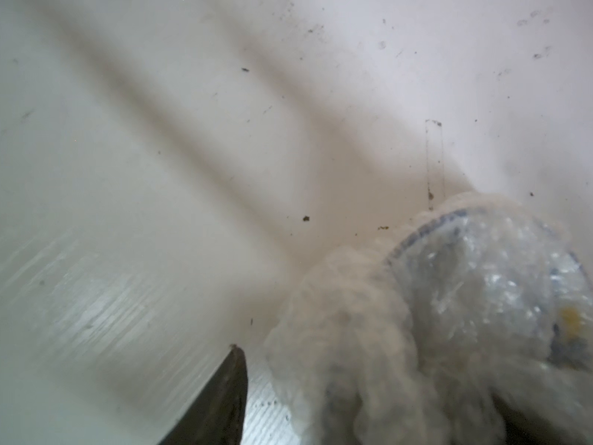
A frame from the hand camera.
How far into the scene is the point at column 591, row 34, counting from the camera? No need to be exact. 0.19 meters
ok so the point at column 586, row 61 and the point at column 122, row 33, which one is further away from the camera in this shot the point at column 586, row 61
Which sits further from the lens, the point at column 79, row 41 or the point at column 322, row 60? the point at column 322, row 60
